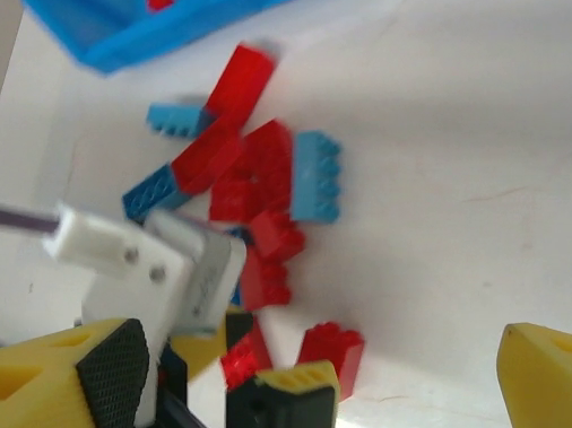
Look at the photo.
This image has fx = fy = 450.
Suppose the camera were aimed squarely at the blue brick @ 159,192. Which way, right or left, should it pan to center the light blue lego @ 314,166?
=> right
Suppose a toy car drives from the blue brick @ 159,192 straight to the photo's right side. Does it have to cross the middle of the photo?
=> yes
